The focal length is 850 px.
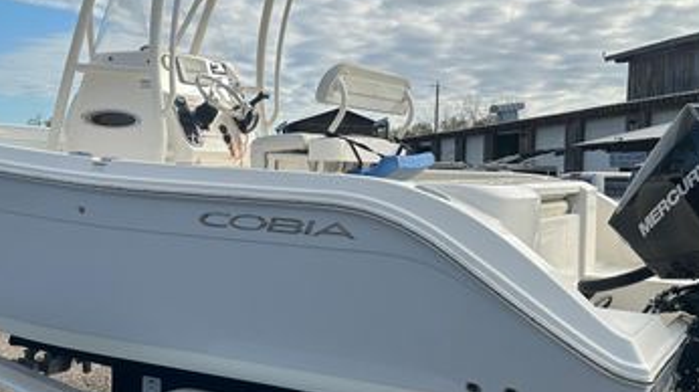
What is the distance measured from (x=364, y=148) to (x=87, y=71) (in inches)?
59.7

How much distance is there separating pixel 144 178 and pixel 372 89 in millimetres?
1653

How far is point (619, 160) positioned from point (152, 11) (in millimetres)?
18225

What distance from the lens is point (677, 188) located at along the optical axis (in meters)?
2.92

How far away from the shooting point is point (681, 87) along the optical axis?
94.8ft

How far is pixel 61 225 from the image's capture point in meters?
3.54

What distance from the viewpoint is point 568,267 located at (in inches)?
151

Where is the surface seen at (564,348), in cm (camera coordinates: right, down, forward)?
(66, 47, 259)

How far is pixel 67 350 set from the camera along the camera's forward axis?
389 centimetres

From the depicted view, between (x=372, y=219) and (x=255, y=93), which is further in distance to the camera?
(x=255, y=93)

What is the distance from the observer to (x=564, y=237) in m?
3.80

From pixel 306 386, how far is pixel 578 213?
1.69 meters

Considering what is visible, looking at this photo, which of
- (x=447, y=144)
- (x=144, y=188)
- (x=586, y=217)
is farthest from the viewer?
(x=447, y=144)

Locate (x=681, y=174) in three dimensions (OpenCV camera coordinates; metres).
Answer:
(1.15, -0.07, 2.91)

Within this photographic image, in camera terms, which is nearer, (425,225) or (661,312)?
(425,225)

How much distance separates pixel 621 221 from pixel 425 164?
1.03 meters

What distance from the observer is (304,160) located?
407 cm

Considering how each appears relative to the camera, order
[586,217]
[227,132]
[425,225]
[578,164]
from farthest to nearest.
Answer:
[578,164] → [227,132] → [586,217] → [425,225]

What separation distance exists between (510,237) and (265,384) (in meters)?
1.16

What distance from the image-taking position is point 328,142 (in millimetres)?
3901

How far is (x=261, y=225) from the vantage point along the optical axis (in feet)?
10.0

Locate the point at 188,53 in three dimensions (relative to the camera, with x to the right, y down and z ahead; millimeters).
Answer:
(-978, -866, 5230)
